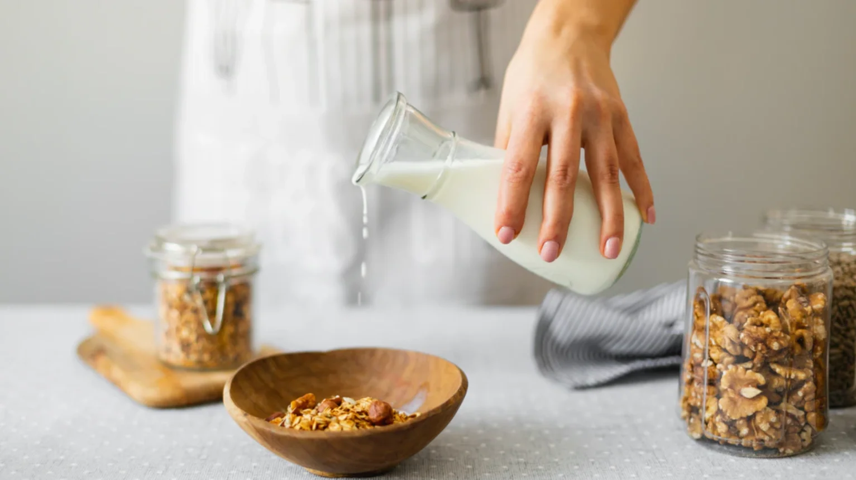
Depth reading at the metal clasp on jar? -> About 90.2 centimeters
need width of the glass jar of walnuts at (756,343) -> About 8.9 centimeters
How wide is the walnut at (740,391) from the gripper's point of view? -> About 3.1 centimeters
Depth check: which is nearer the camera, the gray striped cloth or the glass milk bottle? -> The glass milk bottle
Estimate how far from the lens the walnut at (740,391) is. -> About 74.1 centimeters
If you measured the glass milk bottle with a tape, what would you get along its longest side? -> About 18.5 centimeters
